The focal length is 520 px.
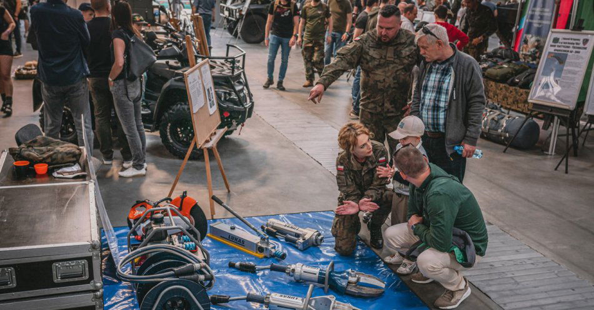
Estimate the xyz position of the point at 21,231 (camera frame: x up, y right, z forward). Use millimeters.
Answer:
(-416, -1495, 2840)

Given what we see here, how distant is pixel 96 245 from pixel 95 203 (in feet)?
1.68

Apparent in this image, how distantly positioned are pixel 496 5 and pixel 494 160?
7450mm

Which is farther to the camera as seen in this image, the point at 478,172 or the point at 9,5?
the point at 9,5

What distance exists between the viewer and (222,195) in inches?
215

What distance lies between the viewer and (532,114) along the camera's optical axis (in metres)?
7.52

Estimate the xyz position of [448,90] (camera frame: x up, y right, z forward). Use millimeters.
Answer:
(527, 1242, 4305)

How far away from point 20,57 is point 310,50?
6.66 meters

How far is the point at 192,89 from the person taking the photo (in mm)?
4762

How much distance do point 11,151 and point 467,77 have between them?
351 centimetres

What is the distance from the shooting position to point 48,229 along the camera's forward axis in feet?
9.46

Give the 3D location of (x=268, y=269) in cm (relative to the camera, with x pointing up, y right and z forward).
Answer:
(-89, -22, 407)

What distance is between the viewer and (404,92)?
4977 mm

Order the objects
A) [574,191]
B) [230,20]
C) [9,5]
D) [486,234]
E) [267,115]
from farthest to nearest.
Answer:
1. [230,20]
2. [9,5]
3. [267,115]
4. [574,191]
5. [486,234]

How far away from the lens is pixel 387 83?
4.90 meters

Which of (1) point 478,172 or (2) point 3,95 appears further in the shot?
(2) point 3,95

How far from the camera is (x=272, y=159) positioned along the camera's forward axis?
21.8 feet

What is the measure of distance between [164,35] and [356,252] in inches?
253

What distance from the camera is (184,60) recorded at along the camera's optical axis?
6.61m

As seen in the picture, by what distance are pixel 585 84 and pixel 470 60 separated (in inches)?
145

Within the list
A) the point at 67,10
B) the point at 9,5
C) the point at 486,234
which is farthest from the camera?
the point at 9,5

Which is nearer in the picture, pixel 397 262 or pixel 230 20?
pixel 397 262

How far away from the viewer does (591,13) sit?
7.70 metres
